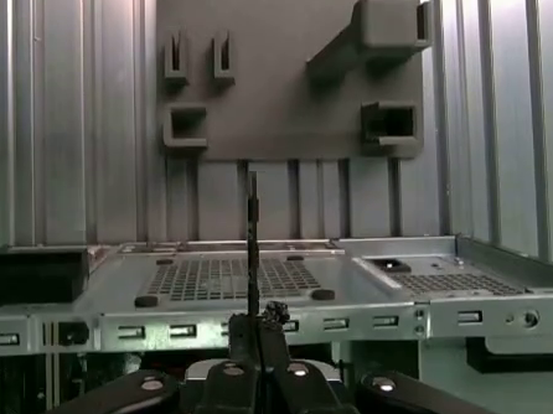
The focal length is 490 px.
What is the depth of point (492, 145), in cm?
39.0
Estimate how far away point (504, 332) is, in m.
0.215
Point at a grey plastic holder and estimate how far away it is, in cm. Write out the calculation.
Pixel: (273, 74)
Edges: (158, 21), (427, 16)
Size in pixels = √((427 - 158)² + (21 - 16)²) = 269 px
True size ≈ 20.0 cm
Depth = focal length × true size / size in pixels = 490 × 20.0 / 269 = 36.4 cm
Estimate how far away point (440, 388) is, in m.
0.227
